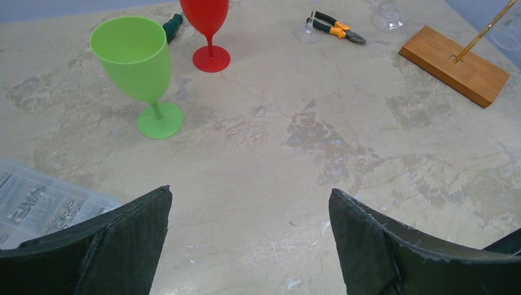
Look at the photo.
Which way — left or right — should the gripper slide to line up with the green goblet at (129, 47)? left
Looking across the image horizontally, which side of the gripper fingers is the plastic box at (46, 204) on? left
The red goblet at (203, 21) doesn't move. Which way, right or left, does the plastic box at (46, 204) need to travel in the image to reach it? right
